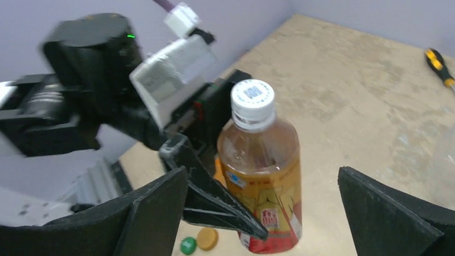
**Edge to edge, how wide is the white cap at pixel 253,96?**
29 mm

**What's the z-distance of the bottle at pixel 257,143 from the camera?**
205 mm

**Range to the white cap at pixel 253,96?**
191 mm

